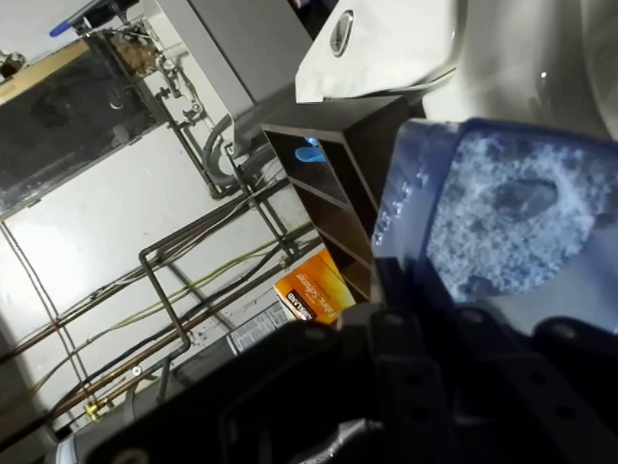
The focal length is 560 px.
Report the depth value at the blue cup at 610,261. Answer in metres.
0.149 metres
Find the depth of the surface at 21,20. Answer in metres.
2.782 metres
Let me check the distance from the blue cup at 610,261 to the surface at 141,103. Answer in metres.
2.821 metres
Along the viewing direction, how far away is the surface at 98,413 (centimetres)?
260.1 centimetres
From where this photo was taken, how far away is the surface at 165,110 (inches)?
106.4 inches
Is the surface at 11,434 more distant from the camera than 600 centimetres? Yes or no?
no
